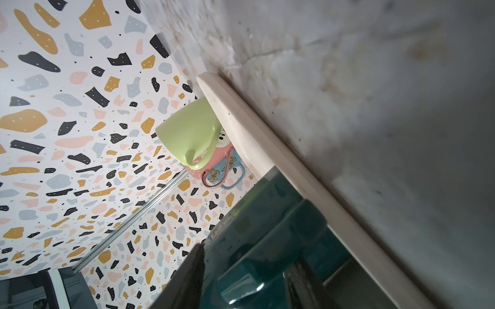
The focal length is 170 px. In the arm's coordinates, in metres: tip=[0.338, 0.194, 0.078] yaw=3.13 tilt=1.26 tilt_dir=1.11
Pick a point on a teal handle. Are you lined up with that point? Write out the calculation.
Teal handle: at (257, 267)
Spot straight below the gripper: (308, 195)
Offset right in the image ~ 0.005 m, after correcting for the viewing angle (in raw pixels, the point is left of the landing spot)
Offset up in the image ~ 0.015 m, after correcting for the viewing angle (in raw pixels, the point is below the landing spot)
Image right, in the arm's axes = (cos(yaw), sin(yaw)) = (cos(3.13), sin(3.13)) = (-1.000, 0.012)
Image up, in the arm's axes = (-sin(yaw), cos(yaw)) = (-0.012, -1.000)
Move = offset right * image right + offset up * image up = 0.005 * (-1.000, 0.012) + 0.015 * (-0.012, -1.000) = (-0.005, -0.015) m
New position = tip + move = (0.338, 0.194) + (-0.005, -0.015) = (0.333, 0.179) m
Length of the move = sqrt((-0.005)**2 + (-0.015)**2) = 0.016 m
Lined up (within 0.02 m)? 0.016 < 0.02, so yes
